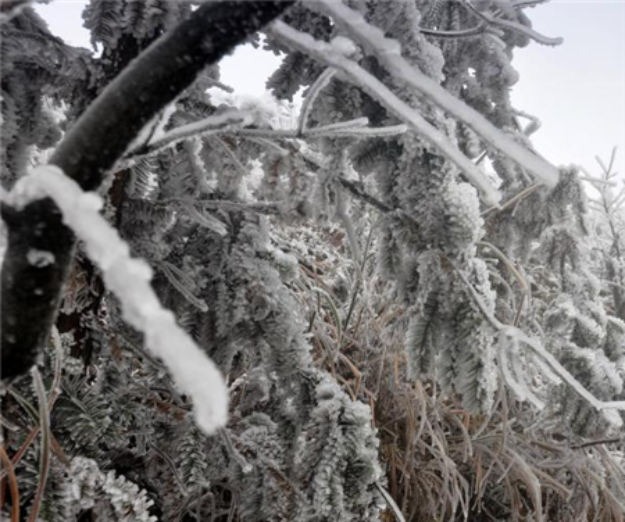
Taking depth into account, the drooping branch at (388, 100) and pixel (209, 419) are 264 millimeters apart.
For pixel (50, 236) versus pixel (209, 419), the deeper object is pixel (50, 236).
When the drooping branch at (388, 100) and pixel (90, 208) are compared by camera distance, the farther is the drooping branch at (388, 100).
